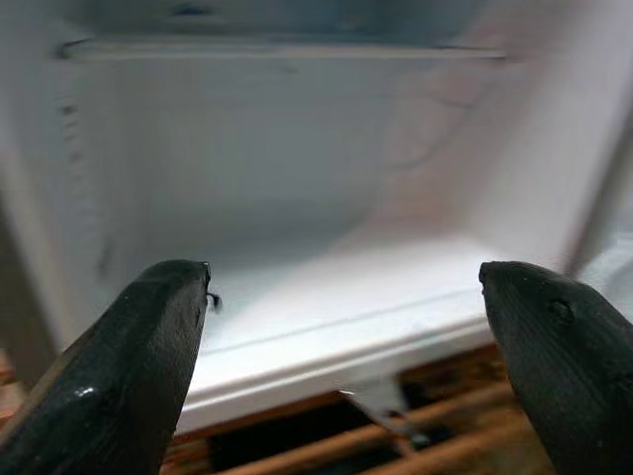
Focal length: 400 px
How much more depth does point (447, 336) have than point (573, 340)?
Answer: Point (447, 336) is farther by 234 mm.
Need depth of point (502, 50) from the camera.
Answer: 357 mm from the camera.
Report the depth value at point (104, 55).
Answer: That's 242 mm.
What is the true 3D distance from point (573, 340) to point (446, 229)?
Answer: Close to 398 mm.
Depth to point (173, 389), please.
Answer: It's roughly 76 mm from the lens.
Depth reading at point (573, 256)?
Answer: About 320 mm.
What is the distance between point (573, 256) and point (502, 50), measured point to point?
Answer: Somewhere around 191 mm.
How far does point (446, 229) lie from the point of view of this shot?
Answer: Roughly 448 mm.
